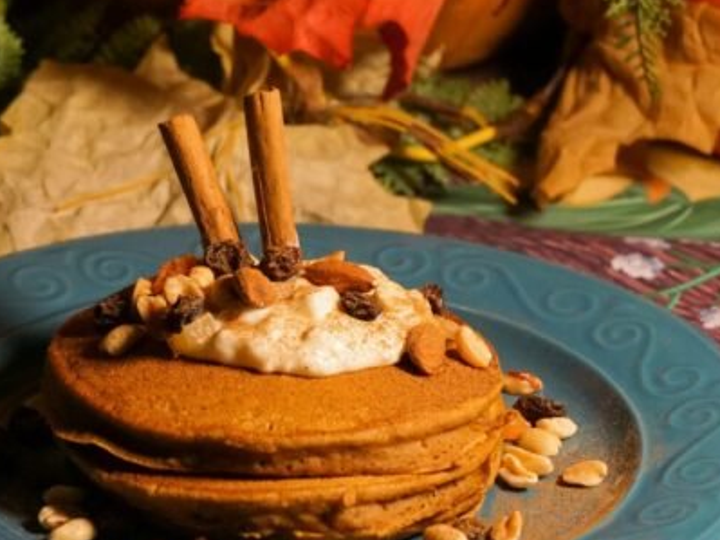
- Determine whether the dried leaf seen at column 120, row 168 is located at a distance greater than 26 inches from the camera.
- yep
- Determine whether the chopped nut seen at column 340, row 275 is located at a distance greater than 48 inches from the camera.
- nope
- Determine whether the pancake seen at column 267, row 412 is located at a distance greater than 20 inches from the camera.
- yep
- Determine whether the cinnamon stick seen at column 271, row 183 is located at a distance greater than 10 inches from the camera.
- yep
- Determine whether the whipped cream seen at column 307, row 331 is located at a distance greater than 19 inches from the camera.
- yep
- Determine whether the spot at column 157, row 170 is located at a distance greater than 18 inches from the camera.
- yep
